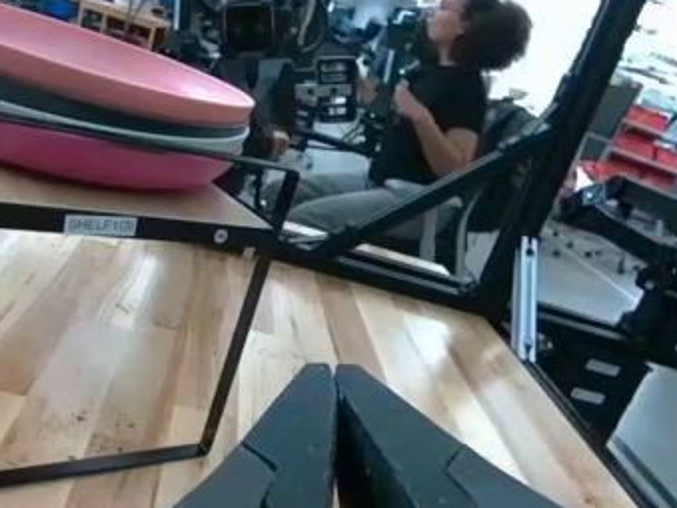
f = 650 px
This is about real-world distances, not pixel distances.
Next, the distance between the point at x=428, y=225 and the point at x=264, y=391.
450 millimetres.
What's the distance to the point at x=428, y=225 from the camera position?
874 millimetres.
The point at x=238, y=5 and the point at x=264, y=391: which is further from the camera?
The point at x=238, y=5.
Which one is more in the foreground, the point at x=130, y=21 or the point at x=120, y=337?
The point at x=120, y=337.
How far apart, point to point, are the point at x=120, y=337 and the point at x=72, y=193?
222 millimetres.
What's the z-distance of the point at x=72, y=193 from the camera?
287 millimetres.
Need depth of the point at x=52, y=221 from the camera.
271 millimetres.
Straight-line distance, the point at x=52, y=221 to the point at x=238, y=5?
363 millimetres.
